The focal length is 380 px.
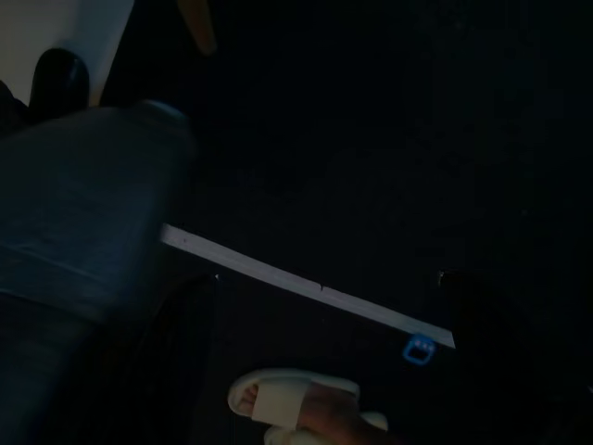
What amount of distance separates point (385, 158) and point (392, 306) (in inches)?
10.99

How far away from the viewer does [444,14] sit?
1.874 feet

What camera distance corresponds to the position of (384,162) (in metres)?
0.636

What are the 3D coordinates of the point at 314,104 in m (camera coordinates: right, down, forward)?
(0.028, -0.181, 0.600)

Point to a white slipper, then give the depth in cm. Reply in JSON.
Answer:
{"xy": [296, 408], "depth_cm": 71.5}

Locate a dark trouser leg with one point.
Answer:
(75,251)

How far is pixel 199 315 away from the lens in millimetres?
88

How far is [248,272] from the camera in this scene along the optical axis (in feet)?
2.276

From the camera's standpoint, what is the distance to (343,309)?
73.2cm

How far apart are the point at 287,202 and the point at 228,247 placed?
0.424 ft

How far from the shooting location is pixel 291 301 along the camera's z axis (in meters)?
0.711

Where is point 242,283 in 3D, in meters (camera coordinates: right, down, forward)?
(-0.102, 0.122, 0.698)

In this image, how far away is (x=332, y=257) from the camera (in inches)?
26.48

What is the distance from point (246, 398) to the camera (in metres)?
0.751

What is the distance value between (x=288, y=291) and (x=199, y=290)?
2.053 ft

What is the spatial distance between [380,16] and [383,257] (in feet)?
1.294
